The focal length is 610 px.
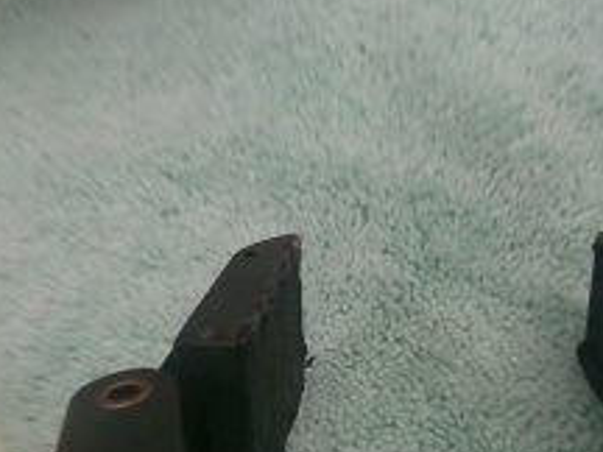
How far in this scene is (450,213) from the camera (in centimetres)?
11.8

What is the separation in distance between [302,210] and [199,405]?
65mm

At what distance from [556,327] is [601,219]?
0.027 metres

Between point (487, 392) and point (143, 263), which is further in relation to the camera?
point (143, 263)

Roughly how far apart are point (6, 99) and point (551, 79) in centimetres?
15.1

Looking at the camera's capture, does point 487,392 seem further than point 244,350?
Yes

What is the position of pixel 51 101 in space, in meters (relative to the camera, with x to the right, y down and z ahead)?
(-0.068, -0.035, 0.183)

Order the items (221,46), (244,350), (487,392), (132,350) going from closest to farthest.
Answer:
(244,350) → (487,392) → (132,350) → (221,46)

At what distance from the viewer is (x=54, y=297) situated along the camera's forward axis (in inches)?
5.11

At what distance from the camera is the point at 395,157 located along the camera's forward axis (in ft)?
0.442

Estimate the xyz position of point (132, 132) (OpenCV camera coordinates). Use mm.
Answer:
(-43, -24, 169)

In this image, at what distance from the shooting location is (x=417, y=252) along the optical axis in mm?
113

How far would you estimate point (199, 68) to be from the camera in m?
0.179

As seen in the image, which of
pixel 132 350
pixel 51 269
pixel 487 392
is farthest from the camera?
pixel 51 269

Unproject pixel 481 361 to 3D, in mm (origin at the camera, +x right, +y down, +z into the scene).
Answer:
(29, 22, 94)

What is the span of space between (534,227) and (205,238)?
6.7 centimetres

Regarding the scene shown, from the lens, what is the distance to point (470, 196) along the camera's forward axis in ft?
0.393

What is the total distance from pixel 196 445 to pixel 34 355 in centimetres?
7.5

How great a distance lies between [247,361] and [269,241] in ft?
0.105

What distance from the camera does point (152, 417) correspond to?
6.4cm

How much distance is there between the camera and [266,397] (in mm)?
77

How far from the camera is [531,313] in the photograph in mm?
96

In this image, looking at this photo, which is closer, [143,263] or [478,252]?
[478,252]
